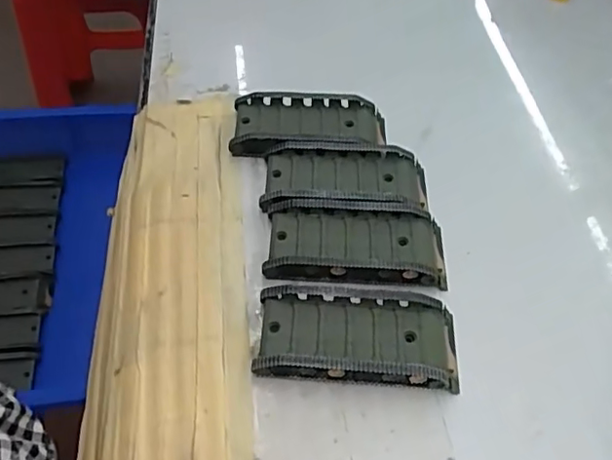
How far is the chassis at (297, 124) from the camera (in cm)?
36.1
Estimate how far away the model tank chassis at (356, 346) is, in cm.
27.6
